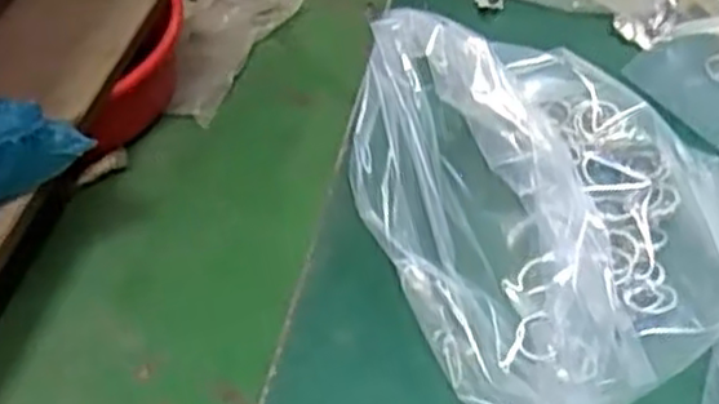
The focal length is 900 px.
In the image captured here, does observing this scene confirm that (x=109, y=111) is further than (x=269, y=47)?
No

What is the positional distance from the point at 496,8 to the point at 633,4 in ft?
0.253

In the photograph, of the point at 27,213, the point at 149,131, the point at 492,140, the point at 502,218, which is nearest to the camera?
the point at 492,140

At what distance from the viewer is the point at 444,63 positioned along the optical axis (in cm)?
35.1

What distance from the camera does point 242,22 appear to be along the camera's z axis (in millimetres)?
1630

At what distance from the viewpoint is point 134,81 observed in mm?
1331

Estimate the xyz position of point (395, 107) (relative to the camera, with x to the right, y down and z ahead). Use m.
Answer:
(0.016, -0.041, 0.394)

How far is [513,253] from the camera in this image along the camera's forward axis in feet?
1.347

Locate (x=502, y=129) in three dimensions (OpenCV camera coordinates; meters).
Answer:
(0.054, -0.027, 0.341)

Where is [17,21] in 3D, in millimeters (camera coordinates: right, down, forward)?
(-497, -263, 1297)

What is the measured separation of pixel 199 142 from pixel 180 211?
14.4 centimetres

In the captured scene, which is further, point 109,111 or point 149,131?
point 149,131

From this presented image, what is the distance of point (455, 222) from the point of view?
1.253 feet

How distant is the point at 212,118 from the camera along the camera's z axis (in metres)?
1.479

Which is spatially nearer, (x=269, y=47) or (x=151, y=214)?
(x=151, y=214)

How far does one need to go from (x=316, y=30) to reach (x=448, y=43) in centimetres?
128.4

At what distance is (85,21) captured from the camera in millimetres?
1361

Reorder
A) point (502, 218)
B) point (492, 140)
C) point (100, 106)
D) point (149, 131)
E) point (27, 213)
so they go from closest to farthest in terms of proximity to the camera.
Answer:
point (492, 140) → point (502, 218) → point (27, 213) → point (100, 106) → point (149, 131)

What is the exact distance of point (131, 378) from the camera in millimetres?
1205

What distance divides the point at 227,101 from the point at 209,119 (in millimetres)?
47

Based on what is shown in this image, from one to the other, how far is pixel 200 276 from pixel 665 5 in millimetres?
892

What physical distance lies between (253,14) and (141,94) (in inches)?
13.24

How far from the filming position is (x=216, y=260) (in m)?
1.303
